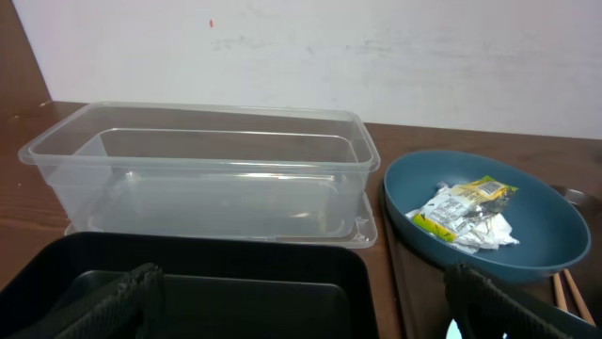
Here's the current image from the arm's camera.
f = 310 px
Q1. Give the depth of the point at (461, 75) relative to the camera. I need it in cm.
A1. Approximately 55.2 cm

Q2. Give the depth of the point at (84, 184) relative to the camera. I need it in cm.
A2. Approximately 28.6 cm

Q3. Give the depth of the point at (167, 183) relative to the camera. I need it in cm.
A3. Approximately 28.7 cm

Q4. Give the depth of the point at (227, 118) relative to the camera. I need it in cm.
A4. Approximately 38.2 cm

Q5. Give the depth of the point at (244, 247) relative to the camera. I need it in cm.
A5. Approximately 27.5 cm

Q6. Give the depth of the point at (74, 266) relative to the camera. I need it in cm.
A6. Approximately 27.9 cm

